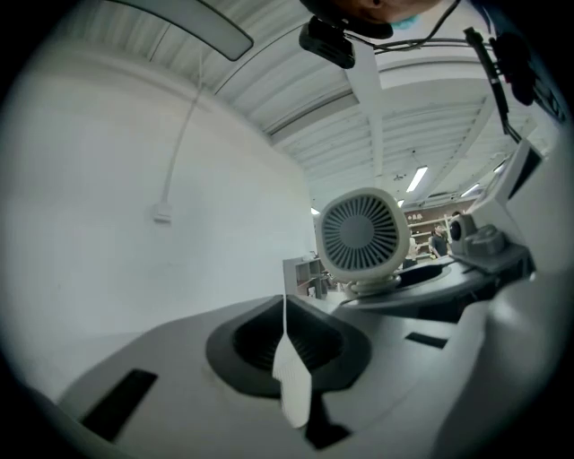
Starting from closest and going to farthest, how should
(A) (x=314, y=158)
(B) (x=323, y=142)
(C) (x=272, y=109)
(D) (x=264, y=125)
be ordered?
(C) (x=272, y=109)
(D) (x=264, y=125)
(B) (x=323, y=142)
(A) (x=314, y=158)

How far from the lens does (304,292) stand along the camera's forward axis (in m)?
1.50

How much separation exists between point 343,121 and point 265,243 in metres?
1.69

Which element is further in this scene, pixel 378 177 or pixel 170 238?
pixel 378 177

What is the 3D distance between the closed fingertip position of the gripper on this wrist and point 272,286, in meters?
1.11

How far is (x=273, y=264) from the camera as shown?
118.6 cm

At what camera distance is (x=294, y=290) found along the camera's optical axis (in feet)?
4.07

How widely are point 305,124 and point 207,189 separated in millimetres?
1221

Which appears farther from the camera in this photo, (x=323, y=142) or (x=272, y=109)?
(x=323, y=142)

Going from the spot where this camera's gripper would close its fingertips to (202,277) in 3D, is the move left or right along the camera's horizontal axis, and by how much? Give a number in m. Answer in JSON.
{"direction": "left", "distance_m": 0.485}

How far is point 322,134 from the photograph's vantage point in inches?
59.92

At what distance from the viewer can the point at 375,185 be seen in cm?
279.7

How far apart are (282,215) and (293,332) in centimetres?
136.6

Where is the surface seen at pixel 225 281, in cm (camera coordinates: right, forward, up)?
(-39.1, 77.8, -32.7)

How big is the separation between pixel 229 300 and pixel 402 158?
325.1 centimetres

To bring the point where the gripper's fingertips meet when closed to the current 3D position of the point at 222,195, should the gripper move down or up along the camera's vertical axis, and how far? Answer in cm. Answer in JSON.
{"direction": "up", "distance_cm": 28.9}

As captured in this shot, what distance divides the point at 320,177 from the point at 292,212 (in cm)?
138.9

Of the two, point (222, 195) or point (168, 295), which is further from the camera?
point (222, 195)

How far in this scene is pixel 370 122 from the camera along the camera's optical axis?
1.20 m

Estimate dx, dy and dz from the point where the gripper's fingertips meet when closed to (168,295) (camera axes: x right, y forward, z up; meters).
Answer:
(-0.587, 0.380, -0.264)

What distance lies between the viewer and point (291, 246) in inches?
58.87

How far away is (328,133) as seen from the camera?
1510mm

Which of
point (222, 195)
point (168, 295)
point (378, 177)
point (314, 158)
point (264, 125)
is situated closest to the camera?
point (168, 295)

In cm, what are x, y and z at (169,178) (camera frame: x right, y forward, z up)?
(-63.7, 57.0, 27.9)

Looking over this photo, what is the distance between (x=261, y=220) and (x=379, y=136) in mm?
1820

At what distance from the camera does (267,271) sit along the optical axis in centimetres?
111.2

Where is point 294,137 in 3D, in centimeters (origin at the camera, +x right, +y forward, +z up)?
(8.1, 137.6, 106.9)
